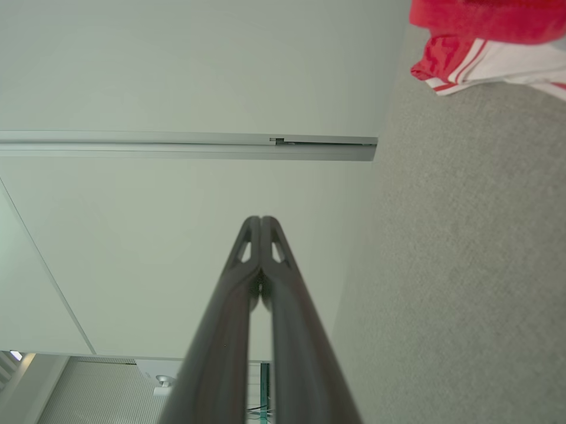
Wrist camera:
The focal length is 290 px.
Q: Am I right that pixel (33, 124) is closer to the camera than pixel (444, 327), or not?
1. No
2. Yes
A: 1
Q: Give the 3D distance separating pixel (60, 63) and pixel (232, 136).
1. 0.111 meters
2. 0.756 meters
3. 0.399 meters
4. 0.210 meters
A: 3
Q: what depth is pixel (214, 27) at
1. 0.258 meters
2. 0.567 meters
A: 2
Q: Give me the range from the camera to pixel (60, 63).
1. 0.346 meters
2. 0.582 meters
3. 0.205 meters
A: 2
Q: Find the depth of pixel (225, 131).
1. 0.286 meters
2. 0.447 meters
3. 1.087 meters
4. 0.697 meters
A: 4
